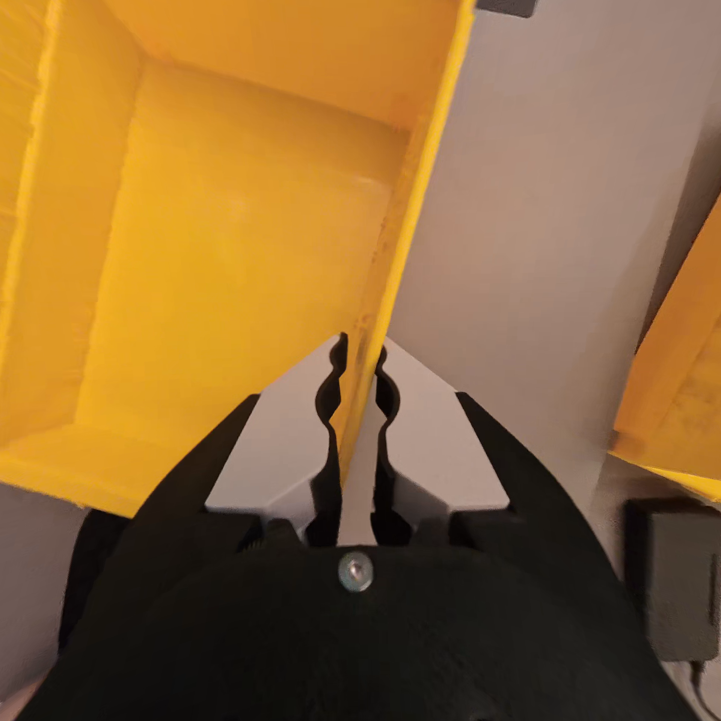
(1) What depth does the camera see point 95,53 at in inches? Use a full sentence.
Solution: The distance from the camera to point 95,53 is 6.7 inches.
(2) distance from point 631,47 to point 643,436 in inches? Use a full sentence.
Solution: The actual distance between point 631,47 and point 643,436 is close to 10.0 inches.
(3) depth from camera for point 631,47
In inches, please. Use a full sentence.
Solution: The distance between the lens and point 631,47 is 7.6 inches.
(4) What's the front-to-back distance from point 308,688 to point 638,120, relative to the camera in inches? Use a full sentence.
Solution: The range offset of point 638,120 beyond point 308,688 is 6.3 inches.
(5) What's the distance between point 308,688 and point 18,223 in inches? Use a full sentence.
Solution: The vector from point 308,688 to point 18,223 has a length of 9.5 inches.
